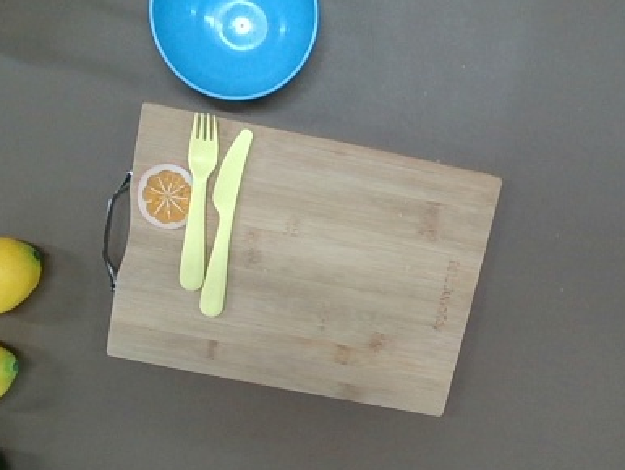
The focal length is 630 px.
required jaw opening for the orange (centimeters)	4.6
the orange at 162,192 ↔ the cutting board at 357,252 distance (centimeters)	18.3
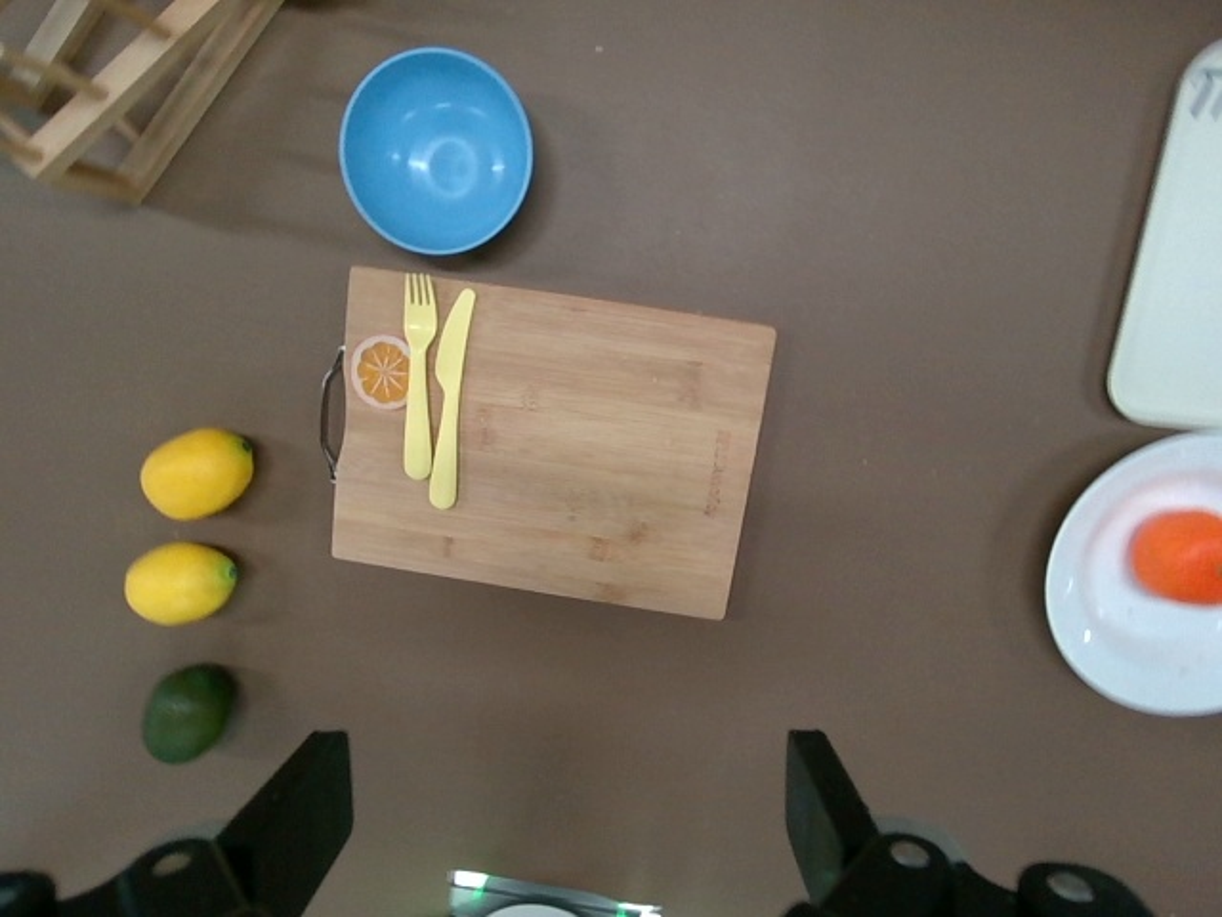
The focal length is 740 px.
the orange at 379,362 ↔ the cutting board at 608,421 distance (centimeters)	18.4
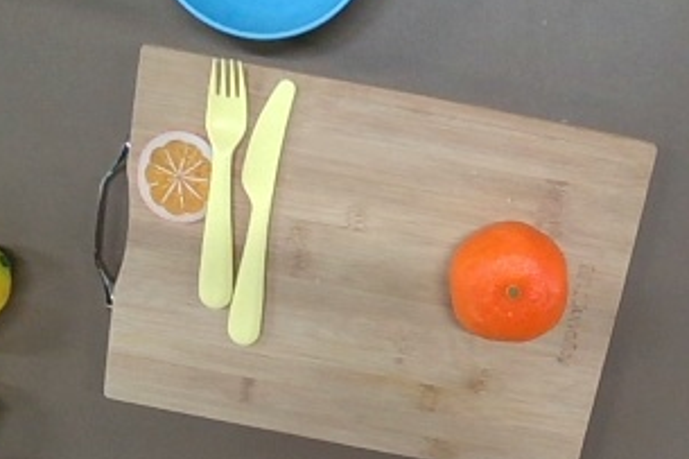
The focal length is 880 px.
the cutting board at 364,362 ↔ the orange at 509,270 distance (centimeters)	13.2
